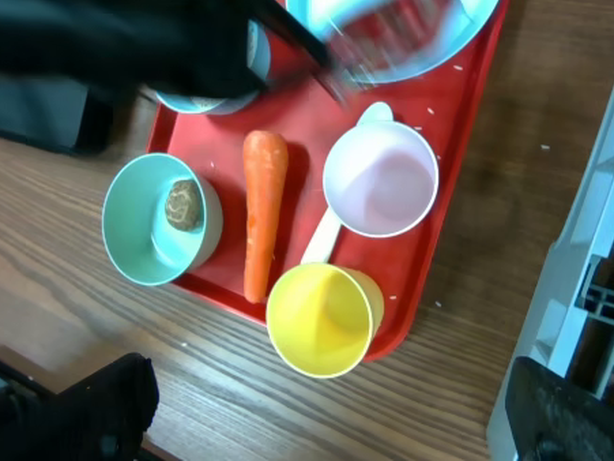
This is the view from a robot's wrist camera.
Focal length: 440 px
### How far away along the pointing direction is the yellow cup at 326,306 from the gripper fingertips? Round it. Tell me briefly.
That'd be 23 cm.

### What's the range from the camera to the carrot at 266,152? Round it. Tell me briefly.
Depth: 37 cm.

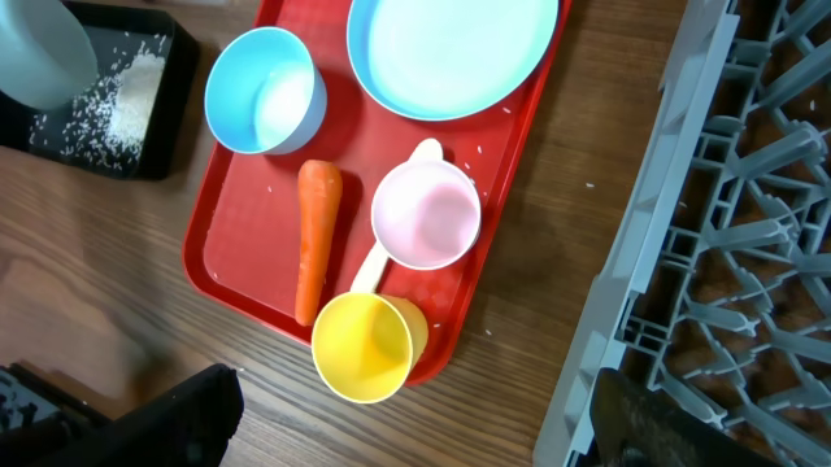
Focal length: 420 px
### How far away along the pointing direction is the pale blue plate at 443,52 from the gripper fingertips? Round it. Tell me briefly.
That'd be 34 cm.

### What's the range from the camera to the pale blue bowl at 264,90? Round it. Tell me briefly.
Depth: 43 cm.

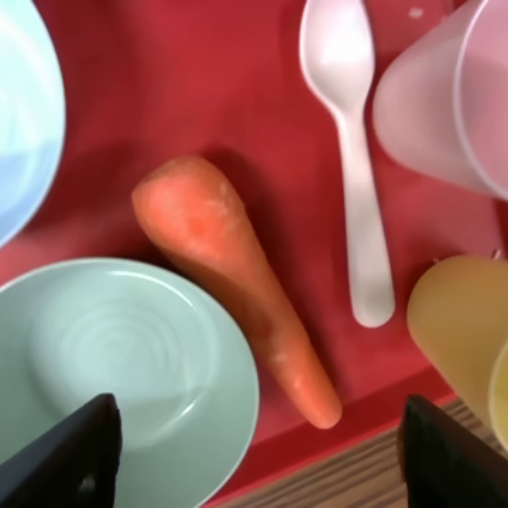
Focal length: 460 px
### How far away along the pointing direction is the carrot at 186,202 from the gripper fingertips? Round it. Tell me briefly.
That'd be 9 cm.

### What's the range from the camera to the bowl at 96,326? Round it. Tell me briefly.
Depth: 21 cm.

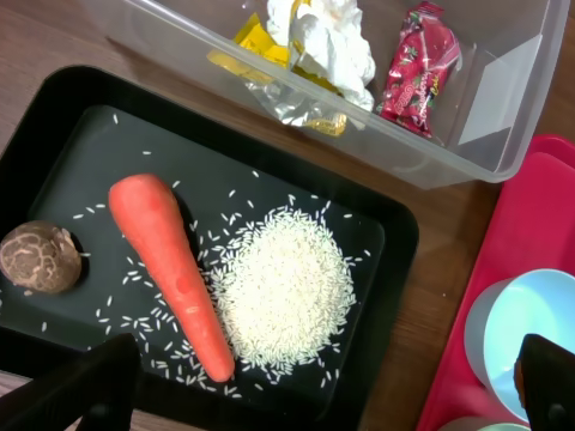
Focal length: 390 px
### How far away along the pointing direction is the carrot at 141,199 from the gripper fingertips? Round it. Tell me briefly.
That'd be 15 cm.

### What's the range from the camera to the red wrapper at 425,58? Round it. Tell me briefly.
Depth: 32 cm.

